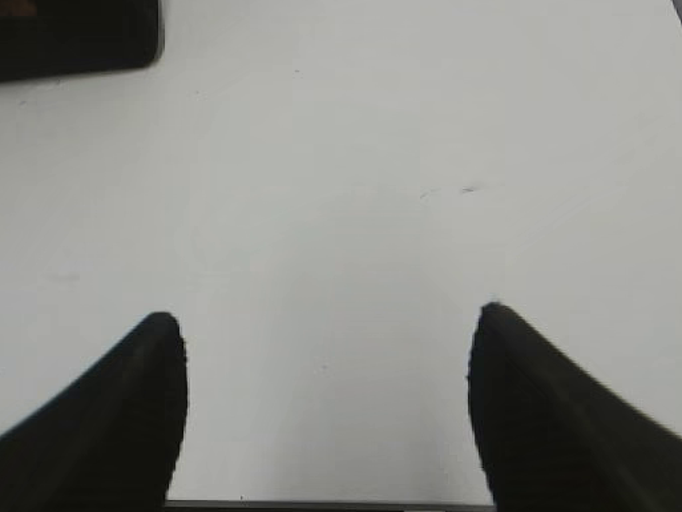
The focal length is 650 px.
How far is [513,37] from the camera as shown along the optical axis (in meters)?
0.46

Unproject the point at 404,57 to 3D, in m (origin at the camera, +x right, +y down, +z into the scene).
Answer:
(0.044, -0.137, 0.446)

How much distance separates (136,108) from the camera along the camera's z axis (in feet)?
1.38

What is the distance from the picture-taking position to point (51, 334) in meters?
0.35

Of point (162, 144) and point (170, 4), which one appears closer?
point (162, 144)

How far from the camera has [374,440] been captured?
32.6 centimetres

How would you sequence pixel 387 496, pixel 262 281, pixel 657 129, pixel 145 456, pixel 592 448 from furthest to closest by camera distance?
pixel 657 129 > pixel 262 281 > pixel 387 496 > pixel 145 456 > pixel 592 448

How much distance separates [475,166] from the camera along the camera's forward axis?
1.326 feet

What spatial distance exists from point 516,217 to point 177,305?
0.20 m

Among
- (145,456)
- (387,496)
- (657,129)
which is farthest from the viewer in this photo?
(657,129)

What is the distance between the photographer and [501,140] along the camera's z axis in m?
0.41

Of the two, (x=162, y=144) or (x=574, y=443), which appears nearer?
(x=574, y=443)

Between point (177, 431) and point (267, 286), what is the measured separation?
24.9 centimetres

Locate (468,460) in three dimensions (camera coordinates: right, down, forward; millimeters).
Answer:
(62, 99, 323)

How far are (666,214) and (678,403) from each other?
0.11 meters

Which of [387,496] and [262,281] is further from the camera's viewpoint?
[262,281]

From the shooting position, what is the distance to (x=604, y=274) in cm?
37.1

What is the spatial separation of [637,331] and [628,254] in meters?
0.05

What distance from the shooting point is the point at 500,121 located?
0.42 meters

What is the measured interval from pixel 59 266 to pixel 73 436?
314mm

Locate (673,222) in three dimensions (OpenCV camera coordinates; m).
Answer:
(0.196, -0.020, 0.387)

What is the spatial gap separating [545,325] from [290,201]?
161 mm

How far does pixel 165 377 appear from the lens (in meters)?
0.11
